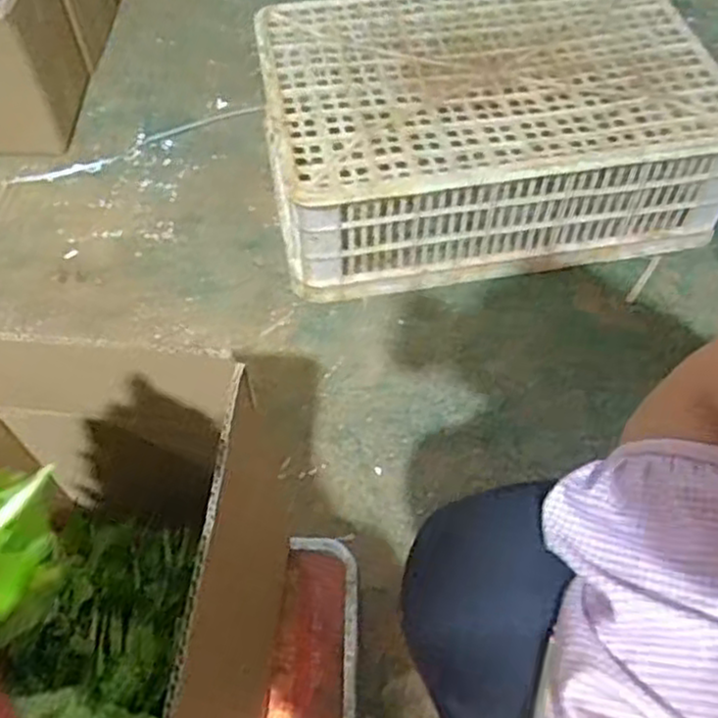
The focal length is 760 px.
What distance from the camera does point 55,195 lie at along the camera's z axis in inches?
40.28

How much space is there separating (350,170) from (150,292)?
0.302m

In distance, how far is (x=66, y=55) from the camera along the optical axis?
1.069 metres

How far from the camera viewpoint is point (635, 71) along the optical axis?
0.942 m

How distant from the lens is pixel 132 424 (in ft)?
1.714

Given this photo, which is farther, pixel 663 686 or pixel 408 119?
pixel 408 119

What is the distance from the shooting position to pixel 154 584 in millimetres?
554

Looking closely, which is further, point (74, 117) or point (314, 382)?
point (74, 117)

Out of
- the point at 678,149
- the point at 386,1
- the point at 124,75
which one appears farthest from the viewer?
the point at 124,75

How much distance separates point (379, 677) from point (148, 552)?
259 mm

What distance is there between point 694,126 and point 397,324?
0.424 metres

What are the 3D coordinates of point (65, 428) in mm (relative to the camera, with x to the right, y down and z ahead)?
(-206, 48, 536)

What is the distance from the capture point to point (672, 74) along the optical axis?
926 mm

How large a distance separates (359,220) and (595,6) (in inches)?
19.19

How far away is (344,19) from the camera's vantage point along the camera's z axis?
0.974m

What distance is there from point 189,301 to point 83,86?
429 millimetres

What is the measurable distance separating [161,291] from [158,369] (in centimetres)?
52.6

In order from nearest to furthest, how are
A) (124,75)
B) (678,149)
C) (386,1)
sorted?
1. (678,149)
2. (386,1)
3. (124,75)

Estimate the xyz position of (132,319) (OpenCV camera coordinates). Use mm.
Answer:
(-277, -48, 932)

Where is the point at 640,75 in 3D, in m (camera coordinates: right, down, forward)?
(0.352, -0.354, 0.938)

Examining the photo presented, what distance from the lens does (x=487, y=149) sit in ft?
2.842

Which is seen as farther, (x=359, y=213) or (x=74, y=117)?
(x=74, y=117)

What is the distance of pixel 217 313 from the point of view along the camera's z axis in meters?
0.933
